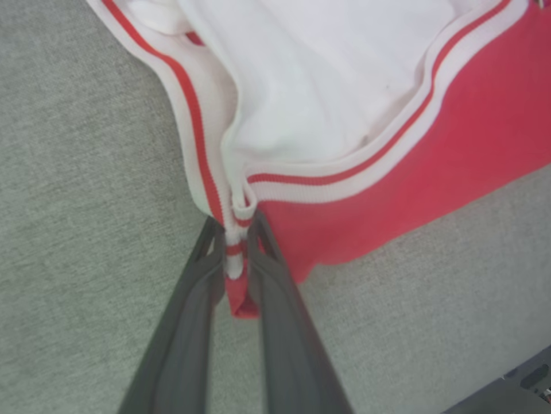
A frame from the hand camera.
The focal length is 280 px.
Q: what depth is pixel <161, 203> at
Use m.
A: 0.108 metres
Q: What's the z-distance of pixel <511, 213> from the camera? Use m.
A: 0.150 metres
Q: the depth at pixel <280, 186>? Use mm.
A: 113 millimetres
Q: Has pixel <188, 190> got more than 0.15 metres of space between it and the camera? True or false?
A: false
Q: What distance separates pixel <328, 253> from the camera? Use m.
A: 0.126 metres
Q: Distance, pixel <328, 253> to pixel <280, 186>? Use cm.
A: 3.7 centimetres
